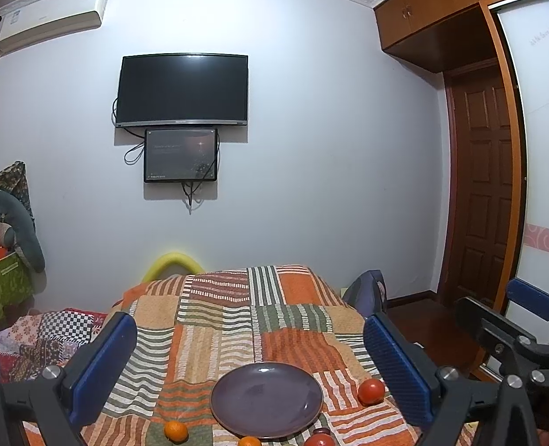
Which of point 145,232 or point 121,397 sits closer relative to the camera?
point 121,397

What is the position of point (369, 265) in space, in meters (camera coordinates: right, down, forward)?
(0.689, 0.298, 1.876)

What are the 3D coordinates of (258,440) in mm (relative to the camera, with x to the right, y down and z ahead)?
(-15, 307, 295)

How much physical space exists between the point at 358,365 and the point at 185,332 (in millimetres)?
407

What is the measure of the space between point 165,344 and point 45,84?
170.9 cm

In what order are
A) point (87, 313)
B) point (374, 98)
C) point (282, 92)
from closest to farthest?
1. point (87, 313)
2. point (282, 92)
3. point (374, 98)

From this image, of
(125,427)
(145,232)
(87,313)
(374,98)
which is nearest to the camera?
(125,427)

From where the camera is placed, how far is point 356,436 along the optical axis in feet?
0.995

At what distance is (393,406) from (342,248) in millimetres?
1445

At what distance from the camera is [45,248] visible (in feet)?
3.975

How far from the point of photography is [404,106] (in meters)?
1.799

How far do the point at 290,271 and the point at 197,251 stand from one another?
2.406 ft

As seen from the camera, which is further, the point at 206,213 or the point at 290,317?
the point at 206,213

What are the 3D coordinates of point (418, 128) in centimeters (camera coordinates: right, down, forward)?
(115.9, -75.6, 186.5)

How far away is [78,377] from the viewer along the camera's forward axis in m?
0.061

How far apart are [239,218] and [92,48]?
4.760ft

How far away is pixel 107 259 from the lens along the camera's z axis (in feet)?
4.438

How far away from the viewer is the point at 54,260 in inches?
48.84

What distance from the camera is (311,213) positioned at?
168.0cm

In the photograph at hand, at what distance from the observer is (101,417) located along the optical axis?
29.7 cm

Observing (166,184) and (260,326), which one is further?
(166,184)

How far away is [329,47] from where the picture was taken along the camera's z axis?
156.9 cm

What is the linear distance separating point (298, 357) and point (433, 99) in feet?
7.609
